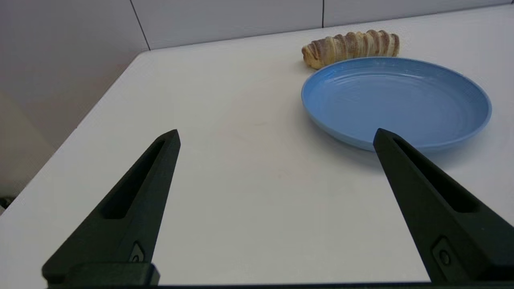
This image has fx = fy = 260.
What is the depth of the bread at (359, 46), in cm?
40.1
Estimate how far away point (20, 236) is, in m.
0.248
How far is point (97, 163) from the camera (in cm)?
31.6
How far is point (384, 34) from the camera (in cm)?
40.3
